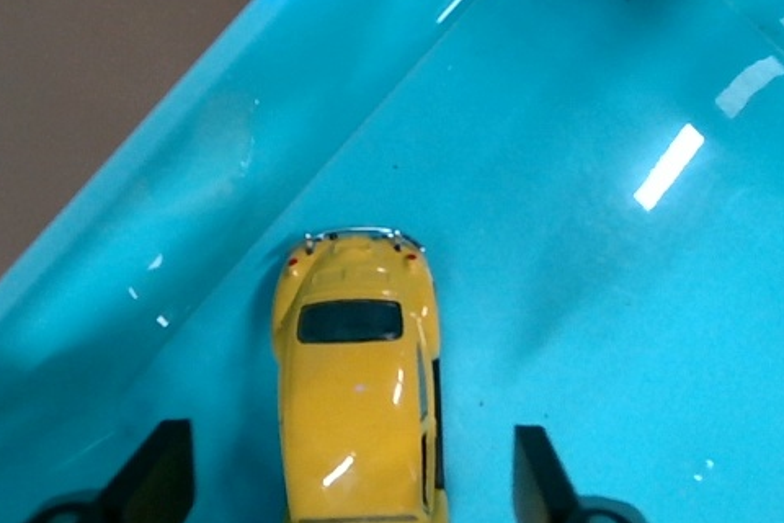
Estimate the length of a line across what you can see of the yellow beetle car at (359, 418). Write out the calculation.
Physical span ≈ 4.0 cm
Edge pixels: (279, 422), (439, 416)
Apparent span = sqrt((439 - 279)^2 + (422 - 416)^2) = 160 px
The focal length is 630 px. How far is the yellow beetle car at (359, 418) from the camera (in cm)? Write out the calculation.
Distance from the camera = focal length * physical span / apparent span = 630 * 4.0 / 160 = 15.8 cm
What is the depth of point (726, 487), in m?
0.190
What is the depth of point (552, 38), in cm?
19.0
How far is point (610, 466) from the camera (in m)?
0.190
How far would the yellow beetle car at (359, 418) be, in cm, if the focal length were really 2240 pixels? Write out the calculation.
Distance from the camera = focal length * physical span / apparent span = 2240 * 4.0 / 160 = 56.0 cm
